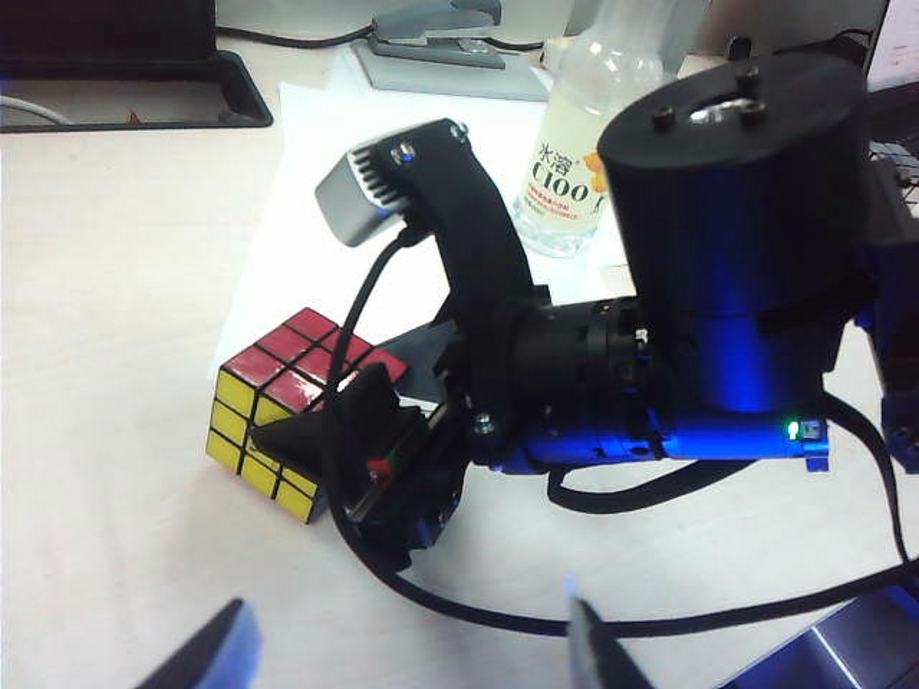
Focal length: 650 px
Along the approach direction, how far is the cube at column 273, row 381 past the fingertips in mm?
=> 156 millimeters
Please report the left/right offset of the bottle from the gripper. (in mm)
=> 87 millimeters right
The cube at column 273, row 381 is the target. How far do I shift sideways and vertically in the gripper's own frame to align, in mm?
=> 72 millimeters left / 59 millimeters down
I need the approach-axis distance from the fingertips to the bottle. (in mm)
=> 351 millimeters
